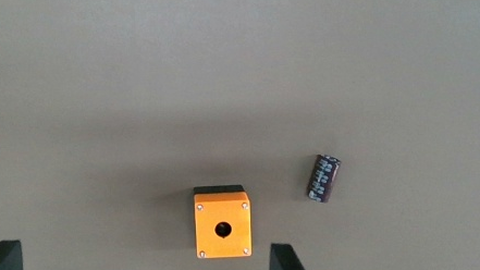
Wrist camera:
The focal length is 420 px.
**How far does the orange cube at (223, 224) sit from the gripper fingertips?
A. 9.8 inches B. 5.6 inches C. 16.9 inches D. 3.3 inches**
C.

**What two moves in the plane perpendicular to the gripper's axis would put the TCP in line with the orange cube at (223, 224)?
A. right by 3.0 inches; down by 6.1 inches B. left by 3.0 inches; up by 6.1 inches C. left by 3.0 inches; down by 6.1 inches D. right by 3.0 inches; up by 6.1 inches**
A.

